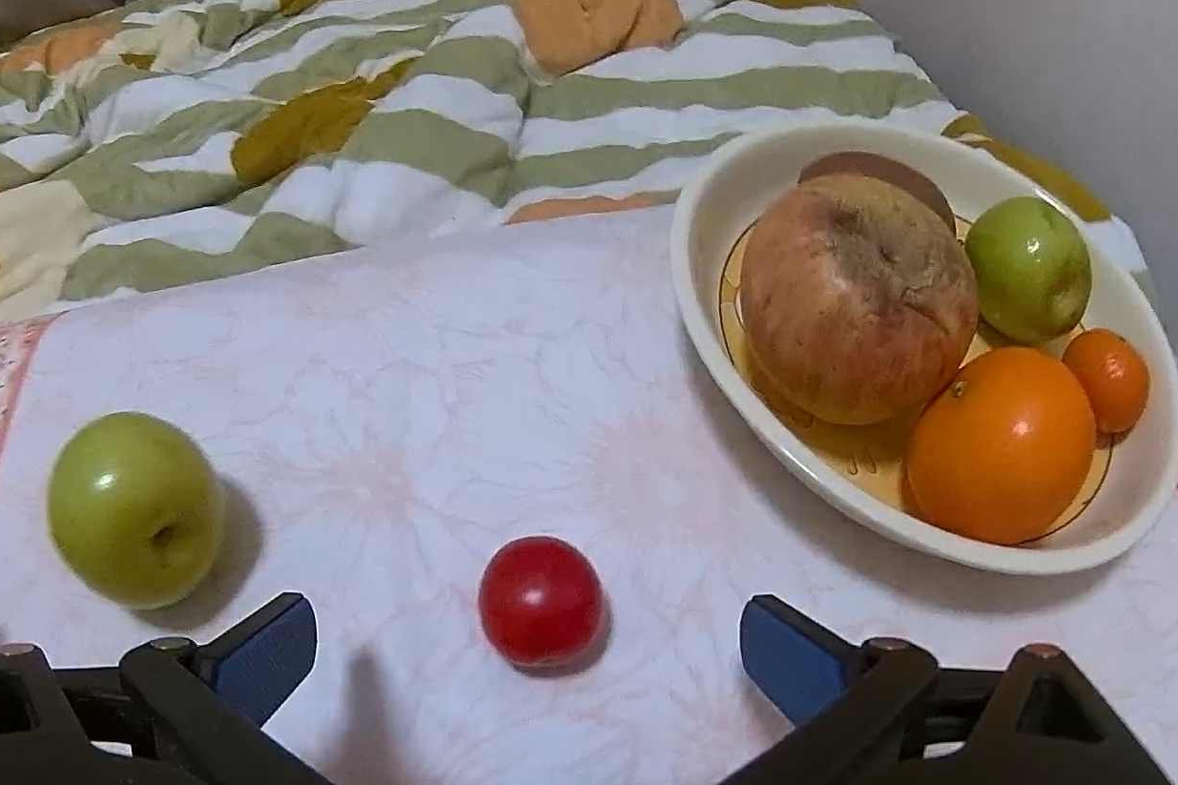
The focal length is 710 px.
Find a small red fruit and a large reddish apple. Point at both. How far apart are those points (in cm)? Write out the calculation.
Small red fruit: pixel (541, 614), depth ≈ 16.6 cm
Large reddish apple: pixel (857, 315), depth ≈ 16.0 cm
Offset across the image ≈ 10.6 cm
Depth offset = 16.6 - 16.0 = 0.6 cm
Total distance = sqrt(offset across the image^2 + depth offset^2) = sqrt(10.6^2 + 0.6^2) = 10.6 cm
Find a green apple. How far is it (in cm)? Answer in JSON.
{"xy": [1029, 268], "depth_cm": 19.4}
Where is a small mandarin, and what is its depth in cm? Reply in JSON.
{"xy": [1106, 377], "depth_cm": 18.1}
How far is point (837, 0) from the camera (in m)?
0.788
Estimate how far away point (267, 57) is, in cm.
74.3
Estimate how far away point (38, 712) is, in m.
0.066
